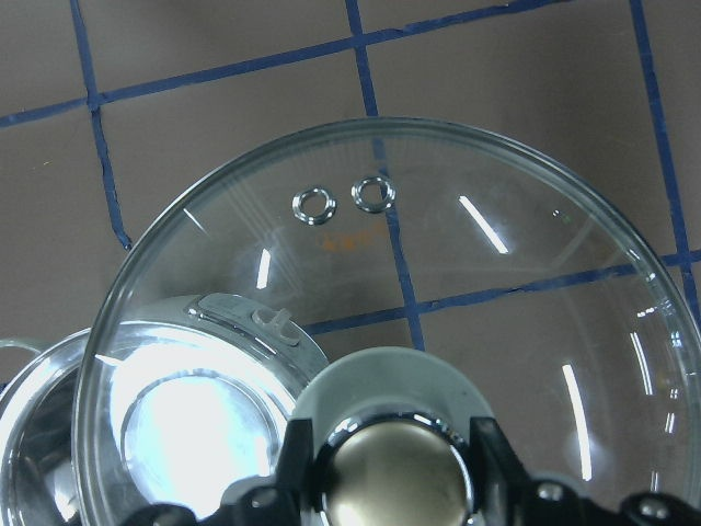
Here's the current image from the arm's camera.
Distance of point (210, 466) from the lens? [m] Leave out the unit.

0.267

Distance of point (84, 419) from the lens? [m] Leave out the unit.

0.208

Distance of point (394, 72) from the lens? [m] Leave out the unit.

0.435

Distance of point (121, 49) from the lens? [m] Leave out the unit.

0.446

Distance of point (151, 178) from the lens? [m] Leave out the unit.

0.448

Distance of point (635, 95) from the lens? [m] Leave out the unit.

0.426

